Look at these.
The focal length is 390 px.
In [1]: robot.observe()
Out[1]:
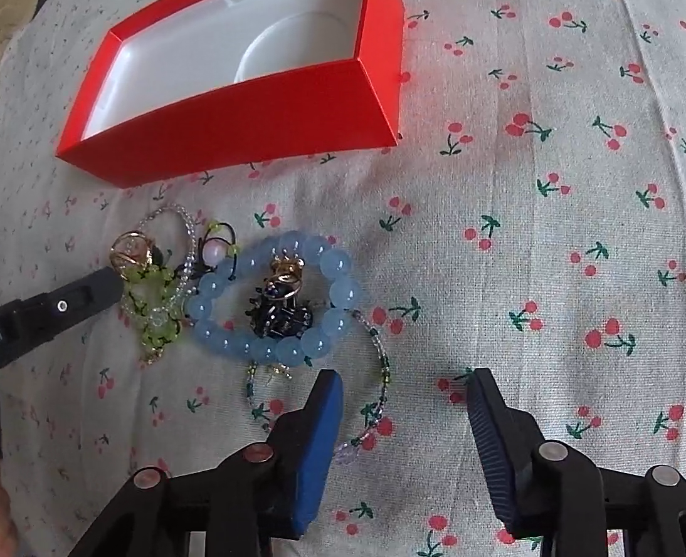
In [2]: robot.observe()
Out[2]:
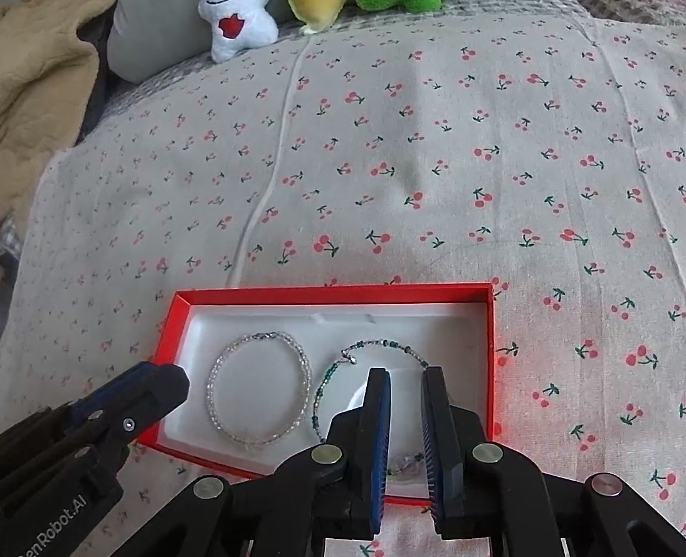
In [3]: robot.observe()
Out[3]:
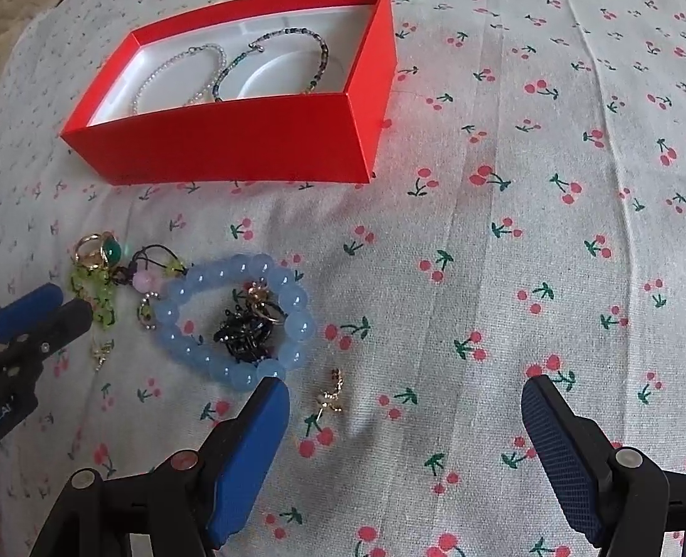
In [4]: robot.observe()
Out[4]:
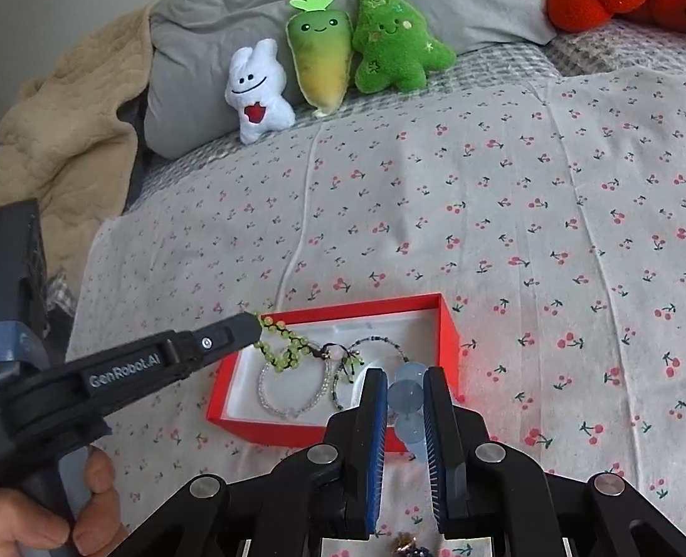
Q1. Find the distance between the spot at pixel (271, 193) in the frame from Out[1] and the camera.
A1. Looks like 0.166 m.

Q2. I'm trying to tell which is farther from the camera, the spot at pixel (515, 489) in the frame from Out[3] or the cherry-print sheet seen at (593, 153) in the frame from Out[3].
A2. The cherry-print sheet seen at (593, 153) in the frame from Out[3] is further.

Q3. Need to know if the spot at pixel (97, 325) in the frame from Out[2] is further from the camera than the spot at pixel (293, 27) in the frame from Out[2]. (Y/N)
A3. N

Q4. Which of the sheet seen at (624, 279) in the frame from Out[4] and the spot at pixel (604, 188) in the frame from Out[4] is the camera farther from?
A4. The spot at pixel (604, 188) in the frame from Out[4] is farther.

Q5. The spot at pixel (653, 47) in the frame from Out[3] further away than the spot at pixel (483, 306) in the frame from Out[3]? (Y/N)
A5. Y

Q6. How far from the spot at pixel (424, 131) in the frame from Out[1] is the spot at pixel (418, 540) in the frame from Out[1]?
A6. Just about 0.158 m.

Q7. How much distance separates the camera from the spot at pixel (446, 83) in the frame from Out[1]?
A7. 0.149 m from the camera.

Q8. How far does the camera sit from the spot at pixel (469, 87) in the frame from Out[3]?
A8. Estimated at 0.180 m.

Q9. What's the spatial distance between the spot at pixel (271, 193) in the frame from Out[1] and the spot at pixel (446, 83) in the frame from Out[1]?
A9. About 0.091 m.

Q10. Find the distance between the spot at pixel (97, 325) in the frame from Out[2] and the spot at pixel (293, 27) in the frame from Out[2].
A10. Just about 0.461 m.

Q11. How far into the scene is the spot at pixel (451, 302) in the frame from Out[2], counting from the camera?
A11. That's 0.168 m.

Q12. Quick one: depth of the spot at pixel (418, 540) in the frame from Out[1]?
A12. Depth: 0.111 m.

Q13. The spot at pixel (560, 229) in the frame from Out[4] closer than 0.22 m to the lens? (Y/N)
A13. N

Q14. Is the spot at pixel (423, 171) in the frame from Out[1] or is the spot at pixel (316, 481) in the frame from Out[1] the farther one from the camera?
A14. The spot at pixel (423, 171) in the frame from Out[1] lies farther out.

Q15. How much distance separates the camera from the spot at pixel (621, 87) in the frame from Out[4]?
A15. The depth is 0.332 m.

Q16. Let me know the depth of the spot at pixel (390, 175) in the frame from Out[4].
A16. The spot at pixel (390, 175) in the frame from Out[4] sits about 0.404 m away.

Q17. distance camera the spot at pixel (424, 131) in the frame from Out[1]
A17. The spot at pixel (424, 131) in the frame from Out[1] sits about 0.148 m away.

